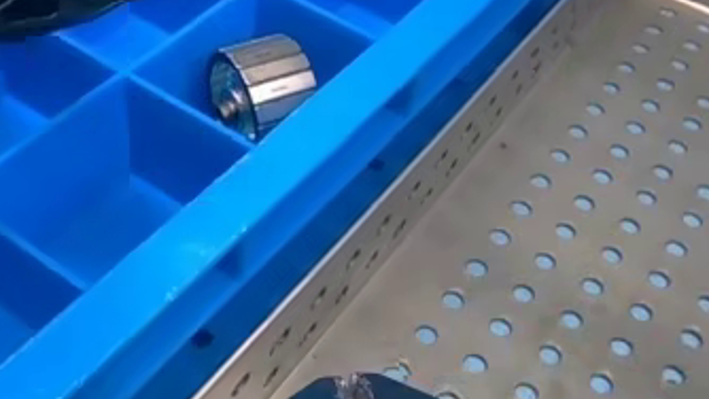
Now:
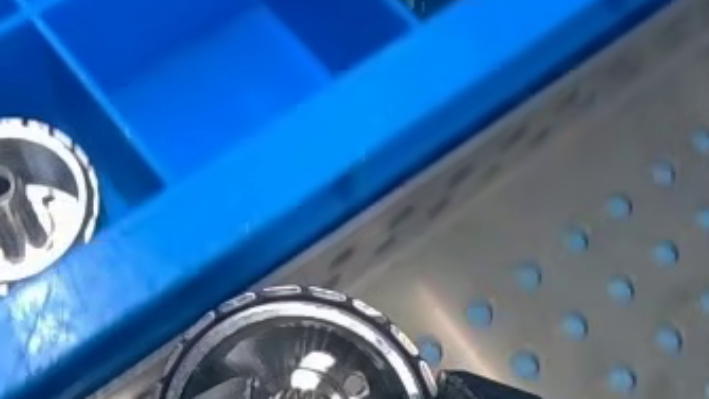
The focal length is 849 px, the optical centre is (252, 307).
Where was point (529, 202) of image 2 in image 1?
[403, 278]
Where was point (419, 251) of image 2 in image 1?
[328, 334]
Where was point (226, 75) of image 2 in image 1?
[129, 232]
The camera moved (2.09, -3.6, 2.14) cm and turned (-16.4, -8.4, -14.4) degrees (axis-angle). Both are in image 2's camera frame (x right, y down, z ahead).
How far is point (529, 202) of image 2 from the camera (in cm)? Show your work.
Same point in image 1: (403, 278)
Lens distortion: small
With the camera's turn undone = (403, 278) rotated by (16.4, 8.4, 14.4) degrees = (581, 81)
Parallax in y = 81 - 202 = -121 px
Pixels from centre = 81 - 307 = -226 px
Depth = (focal length * move down - pixels from centre * move ahead) / parallax = (849 * (-3.6) - (-226) * 2.14) / (-121) = (-3056.4 - (-483.64)) / (-121) = -2572.76 / (-121) = 21.3 cm
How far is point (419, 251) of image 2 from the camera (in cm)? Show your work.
Same point in image 1: (328, 334)
Lens distortion: small
With the camera's turn undone = (328, 334) rotated by (16.4, 8.4, 14.4) degrees = (482, 122)
Parallax in y = 122 - 251 = -129 px
Pixels from centre = 122 - 307 = -185 px
Depth = (focal length * move down - pixels from centre * move ahead) / parallax = (849 * (-3.6) - (-185) * 2.14) / (-129) = (-3056.4 - (-395.9)) / (-129) = -2660.5 / (-129) = 20.6 cm
